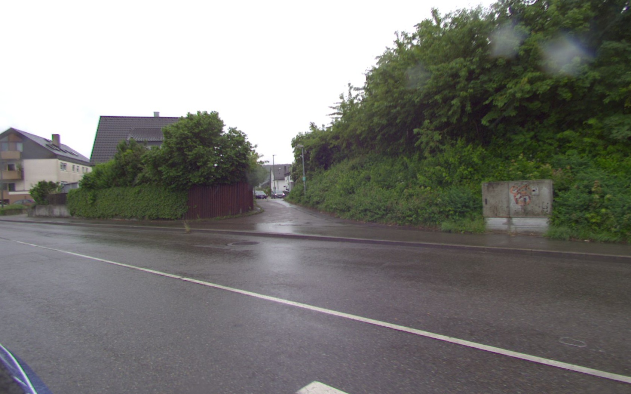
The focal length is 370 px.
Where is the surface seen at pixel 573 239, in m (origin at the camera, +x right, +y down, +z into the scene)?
(6.99, 1.10, 10.11)

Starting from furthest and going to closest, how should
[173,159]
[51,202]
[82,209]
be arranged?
1. [51,202]
2. [82,209]
3. [173,159]

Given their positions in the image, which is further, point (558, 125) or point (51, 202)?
point (51, 202)

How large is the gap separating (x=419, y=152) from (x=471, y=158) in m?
2.19

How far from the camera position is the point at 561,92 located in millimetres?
11803

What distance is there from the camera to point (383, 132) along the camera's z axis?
16.5 m

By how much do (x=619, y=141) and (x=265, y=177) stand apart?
16460mm

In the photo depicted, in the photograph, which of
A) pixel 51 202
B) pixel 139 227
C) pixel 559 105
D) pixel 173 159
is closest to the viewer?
pixel 559 105

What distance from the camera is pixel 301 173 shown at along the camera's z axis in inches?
1203

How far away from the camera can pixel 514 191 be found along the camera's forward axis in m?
11.4

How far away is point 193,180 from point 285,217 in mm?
4864

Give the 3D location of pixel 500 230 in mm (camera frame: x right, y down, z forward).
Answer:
(5859, 1036, 11799)

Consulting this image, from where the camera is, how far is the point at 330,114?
72.9ft

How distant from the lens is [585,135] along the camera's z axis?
12.4 m

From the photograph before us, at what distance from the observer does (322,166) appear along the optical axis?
93.7 ft

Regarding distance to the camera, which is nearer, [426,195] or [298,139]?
[426,195]

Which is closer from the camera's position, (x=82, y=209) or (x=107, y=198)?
(x=107, y=198)

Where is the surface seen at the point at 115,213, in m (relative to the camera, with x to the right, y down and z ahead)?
(-11.71, 0.93, 21.95)

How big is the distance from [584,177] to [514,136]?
2.77 metres

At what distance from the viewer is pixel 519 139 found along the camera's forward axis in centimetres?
1279

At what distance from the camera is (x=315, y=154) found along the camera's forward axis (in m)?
27.7

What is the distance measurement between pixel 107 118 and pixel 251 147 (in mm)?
23292

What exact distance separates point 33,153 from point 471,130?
5958 centimetres
